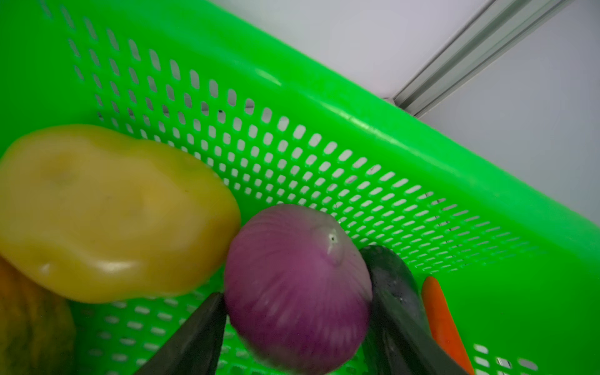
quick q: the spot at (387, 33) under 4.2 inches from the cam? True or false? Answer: false
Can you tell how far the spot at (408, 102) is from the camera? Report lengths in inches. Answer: 10.2
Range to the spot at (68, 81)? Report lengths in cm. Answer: 9.1
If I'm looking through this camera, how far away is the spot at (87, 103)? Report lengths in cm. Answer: 10.0
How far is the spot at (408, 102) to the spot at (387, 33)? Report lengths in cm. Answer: 10.6
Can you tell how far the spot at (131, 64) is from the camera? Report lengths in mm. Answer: 84
